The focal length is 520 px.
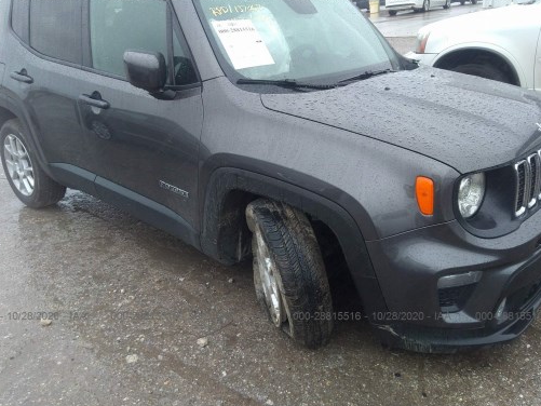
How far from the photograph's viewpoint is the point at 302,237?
2.44 m

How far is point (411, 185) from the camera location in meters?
2.05

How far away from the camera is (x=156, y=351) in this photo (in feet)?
9.22

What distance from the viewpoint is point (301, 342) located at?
8.59 ft

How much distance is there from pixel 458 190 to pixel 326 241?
2.55 ft

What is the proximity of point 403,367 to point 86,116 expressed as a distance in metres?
2.45

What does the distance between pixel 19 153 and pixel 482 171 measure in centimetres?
386

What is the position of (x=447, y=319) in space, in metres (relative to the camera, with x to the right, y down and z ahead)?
(0.74, 0.48, 2.17)

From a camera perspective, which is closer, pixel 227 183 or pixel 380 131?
pixel 380 131

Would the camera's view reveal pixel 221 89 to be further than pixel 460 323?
Yes

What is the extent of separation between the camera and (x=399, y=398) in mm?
2376

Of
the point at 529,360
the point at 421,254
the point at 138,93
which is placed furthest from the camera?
the point at 138,93

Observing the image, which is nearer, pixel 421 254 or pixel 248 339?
pixel 421 254

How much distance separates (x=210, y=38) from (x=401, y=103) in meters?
1.07

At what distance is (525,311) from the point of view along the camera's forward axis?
2335mm

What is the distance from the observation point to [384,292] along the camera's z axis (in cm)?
220

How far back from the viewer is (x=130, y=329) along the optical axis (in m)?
3.00

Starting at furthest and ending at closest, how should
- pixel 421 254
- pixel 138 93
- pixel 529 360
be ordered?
pixel 138 93, pixel 529 360, pixel 421 254

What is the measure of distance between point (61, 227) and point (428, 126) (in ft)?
10.6

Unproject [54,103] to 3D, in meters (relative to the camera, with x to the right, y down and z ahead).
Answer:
(-1.51, -0.70, 3.68)

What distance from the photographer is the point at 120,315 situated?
3139 millimetres

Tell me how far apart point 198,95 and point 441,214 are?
1410 mm

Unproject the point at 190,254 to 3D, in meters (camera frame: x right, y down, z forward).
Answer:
(-0.57, 0.36, 3.77)
